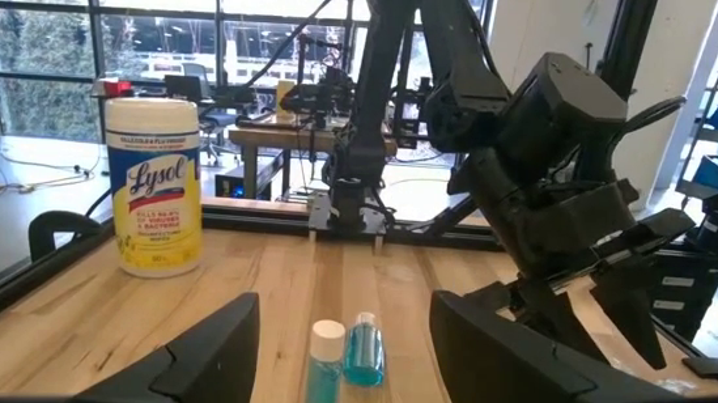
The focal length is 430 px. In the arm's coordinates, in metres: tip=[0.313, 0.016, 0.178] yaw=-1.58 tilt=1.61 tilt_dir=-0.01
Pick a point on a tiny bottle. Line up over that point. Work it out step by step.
Tiny bottle: pixel (365, 346)
Spot straight below the gripper: below the picture
Offset right in the picture ≈ 0.050 m
Offset up in the picture ≈ 0.241 m
Picture right, in the arm's axes = (cos(yaw), sin(yaw)) = (cos(-1.58), sin(-1.58)) = (-0.009, -1.000)
Picture up, in the arm's axes = (-sin(yaw), cos(yaw)) = (1.000, -0.009)
Move = offset right * picture right + offset up * picture up = 0.050 * (-0.009, -1.000) + 0.241 * (1.000, -0.009) = (0.241, -0.052) m
Goal = tip + move = (0.313, 0.016) + (0.241, -0.052) = (0.554, -0.036) m
Length of the move = sqrt(0.241^2 + (-0.052)^2) = 0.247 m
Lined up before moving (within 0.02 m)? 0.247 >= 0.02, so no
